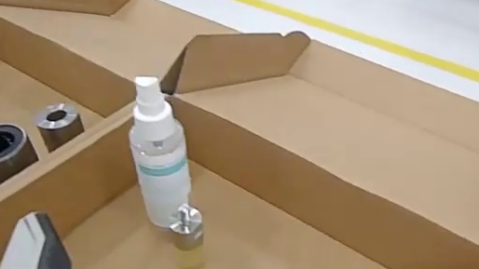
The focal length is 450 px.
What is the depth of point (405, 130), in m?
0.498
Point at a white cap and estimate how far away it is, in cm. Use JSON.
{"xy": [151, 114], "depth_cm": 31.3}
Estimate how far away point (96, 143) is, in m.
0.369
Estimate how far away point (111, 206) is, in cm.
40.5
